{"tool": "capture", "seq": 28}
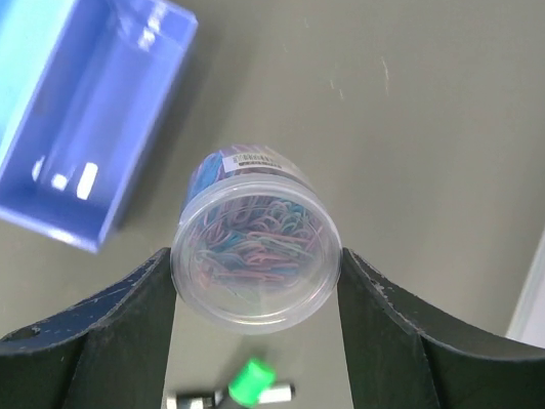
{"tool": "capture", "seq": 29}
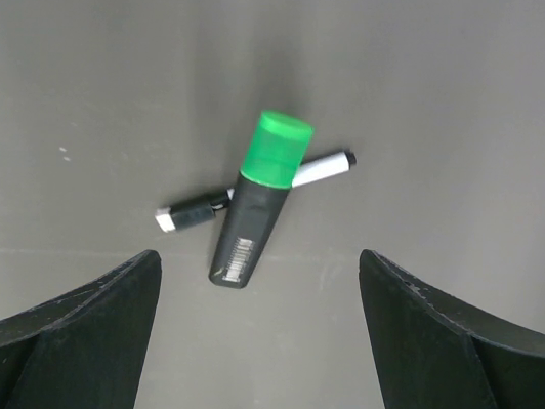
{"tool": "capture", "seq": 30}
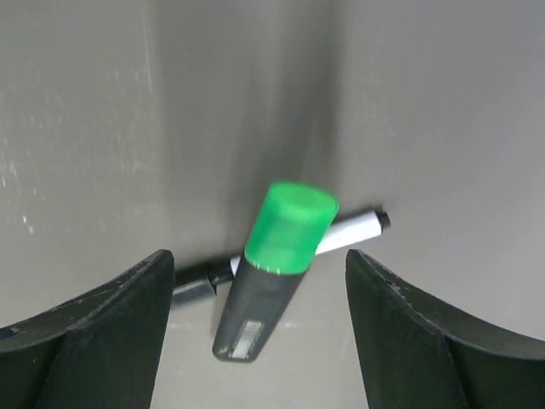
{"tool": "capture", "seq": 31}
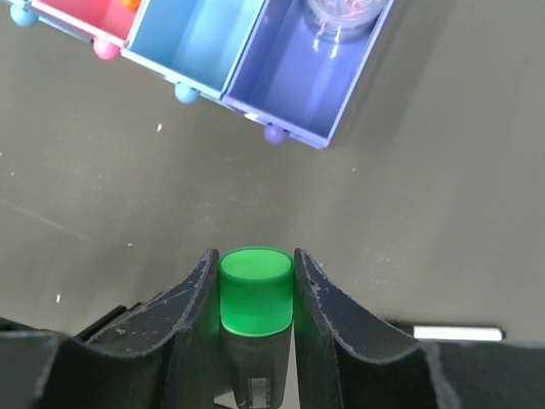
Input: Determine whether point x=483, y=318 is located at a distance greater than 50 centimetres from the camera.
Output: No
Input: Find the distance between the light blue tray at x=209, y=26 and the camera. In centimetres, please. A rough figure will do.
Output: ~33 centimetres
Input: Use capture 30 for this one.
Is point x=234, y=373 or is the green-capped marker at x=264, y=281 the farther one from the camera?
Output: Point x=234, y=373
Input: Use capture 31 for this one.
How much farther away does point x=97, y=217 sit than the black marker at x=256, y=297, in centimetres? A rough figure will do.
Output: ~22 centimetres
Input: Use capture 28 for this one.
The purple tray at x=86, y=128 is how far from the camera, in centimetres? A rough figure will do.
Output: ~32 centimetres
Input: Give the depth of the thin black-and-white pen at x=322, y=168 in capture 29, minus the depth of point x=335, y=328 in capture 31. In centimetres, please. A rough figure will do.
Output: 13 centimetres
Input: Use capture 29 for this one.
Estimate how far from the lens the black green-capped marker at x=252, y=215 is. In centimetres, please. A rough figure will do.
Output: ~20 centimetres
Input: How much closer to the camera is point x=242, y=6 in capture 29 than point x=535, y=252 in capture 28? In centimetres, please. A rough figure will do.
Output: 20 centimetres
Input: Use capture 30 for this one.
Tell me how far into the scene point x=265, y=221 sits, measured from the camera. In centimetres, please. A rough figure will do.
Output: ~14 centimetres
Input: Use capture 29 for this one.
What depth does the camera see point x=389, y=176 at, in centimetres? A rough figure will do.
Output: ~23 centimetres
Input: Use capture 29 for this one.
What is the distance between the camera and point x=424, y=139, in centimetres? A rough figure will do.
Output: ~22 centimetres
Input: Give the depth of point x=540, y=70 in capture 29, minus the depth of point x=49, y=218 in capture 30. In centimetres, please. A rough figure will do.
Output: 5 centimetres
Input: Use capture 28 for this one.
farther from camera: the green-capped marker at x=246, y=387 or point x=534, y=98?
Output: Point x=534, y=98
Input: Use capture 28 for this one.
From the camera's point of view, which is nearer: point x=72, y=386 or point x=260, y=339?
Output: Point x=72, y=386
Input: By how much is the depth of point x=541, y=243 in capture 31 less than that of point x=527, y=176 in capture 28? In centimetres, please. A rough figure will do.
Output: 7 centimetres
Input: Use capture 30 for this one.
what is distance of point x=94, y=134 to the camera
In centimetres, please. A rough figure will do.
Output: ~15 centimetres
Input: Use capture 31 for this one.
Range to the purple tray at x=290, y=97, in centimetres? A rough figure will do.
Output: ~33 centimetres
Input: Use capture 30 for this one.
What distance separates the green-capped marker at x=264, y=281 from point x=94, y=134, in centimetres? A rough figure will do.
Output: ~9 centimetres
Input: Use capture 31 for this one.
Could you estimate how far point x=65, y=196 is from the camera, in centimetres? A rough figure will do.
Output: ~36 centimetres
